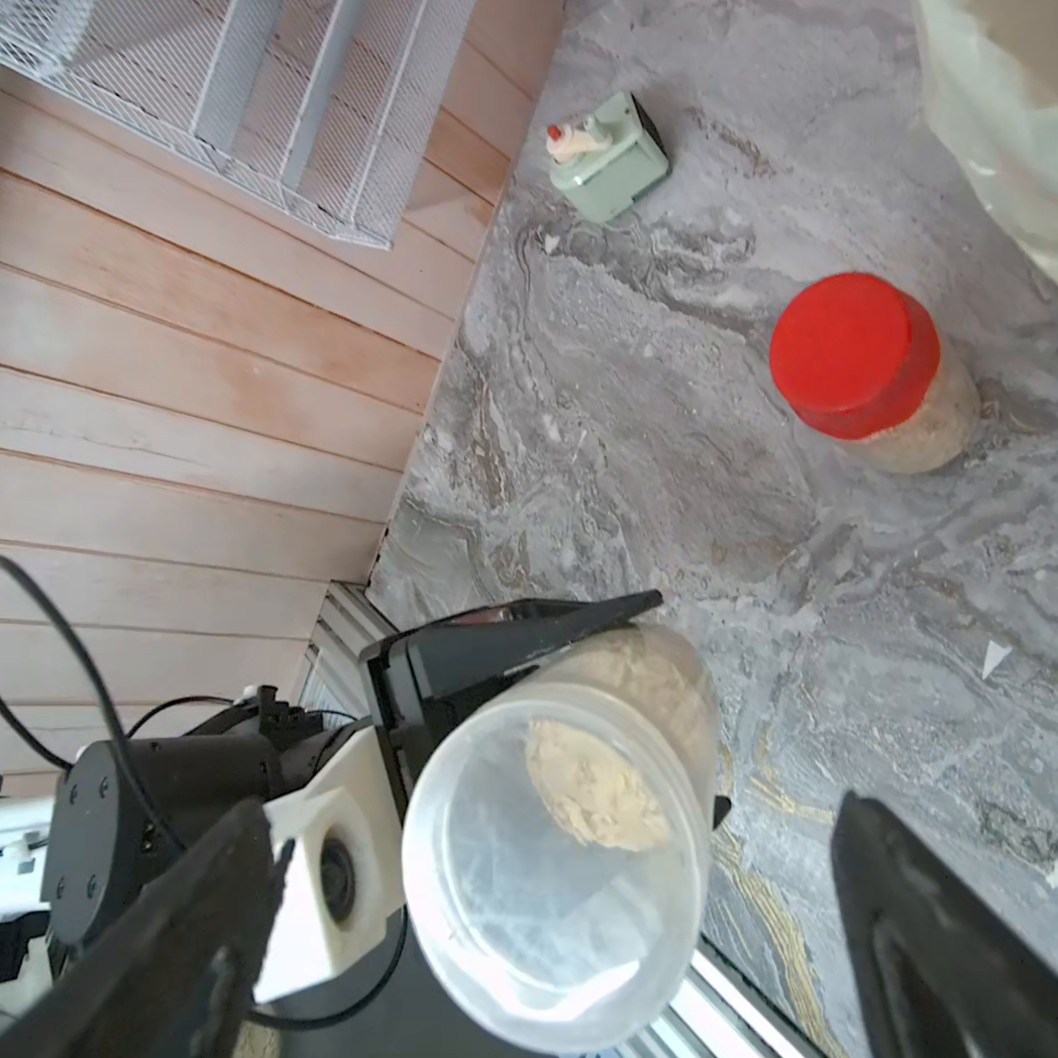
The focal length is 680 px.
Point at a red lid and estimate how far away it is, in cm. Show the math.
Pixel: (854, 347)
Endpoints: (783, 313), (923, 400)
Apparent span = √((923 − 783)² + (400 − 313)²) = 165 px
Real span ≈ 7.2 cm
Distance from the camera = focal length × real span / apparent span = 680 × 7.2 / 165 = 29.7 cm
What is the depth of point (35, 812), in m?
0.347
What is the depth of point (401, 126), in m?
0.584
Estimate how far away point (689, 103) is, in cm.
57.8
